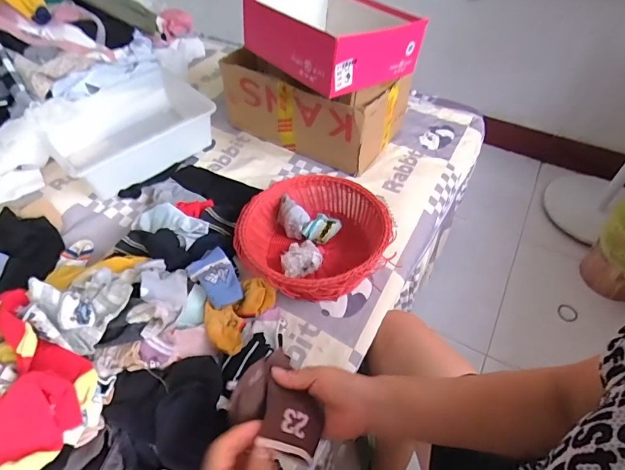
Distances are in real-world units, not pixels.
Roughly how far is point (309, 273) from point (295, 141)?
0.39 meters

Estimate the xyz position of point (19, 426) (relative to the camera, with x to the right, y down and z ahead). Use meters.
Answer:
(-0.321, 0.210, 0.437)

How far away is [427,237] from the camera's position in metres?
0.89

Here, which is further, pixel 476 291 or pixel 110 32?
pixel 476 291

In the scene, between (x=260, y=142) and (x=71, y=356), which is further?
(x=260, y=142)

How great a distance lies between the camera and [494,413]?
418 mm

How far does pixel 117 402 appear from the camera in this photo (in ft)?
1.70

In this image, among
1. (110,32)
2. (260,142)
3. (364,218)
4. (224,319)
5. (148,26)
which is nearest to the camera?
(224,319)

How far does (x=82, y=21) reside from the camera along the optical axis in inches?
43.51

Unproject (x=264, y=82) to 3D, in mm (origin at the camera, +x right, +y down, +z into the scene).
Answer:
(-111, -351, 922)

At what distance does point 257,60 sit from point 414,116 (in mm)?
486

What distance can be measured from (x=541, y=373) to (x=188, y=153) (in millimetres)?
880

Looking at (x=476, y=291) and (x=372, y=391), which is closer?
(x=372, y=391)

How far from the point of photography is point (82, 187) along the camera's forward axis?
92.3 centimetres

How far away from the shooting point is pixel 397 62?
818 millimetres

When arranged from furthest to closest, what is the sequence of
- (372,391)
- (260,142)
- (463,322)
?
(463,322) → (260,142) → (372,391)

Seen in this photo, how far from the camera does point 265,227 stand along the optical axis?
2.700 ft

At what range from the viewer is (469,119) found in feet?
3.62

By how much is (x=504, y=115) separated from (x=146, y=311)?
66.26 inches

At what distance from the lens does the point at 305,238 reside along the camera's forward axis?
2.627 ft

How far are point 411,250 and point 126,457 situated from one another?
60.2 cm

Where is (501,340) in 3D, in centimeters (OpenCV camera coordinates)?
(68.0, 38.1, 143.3)

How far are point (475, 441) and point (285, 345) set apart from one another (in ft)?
1.12
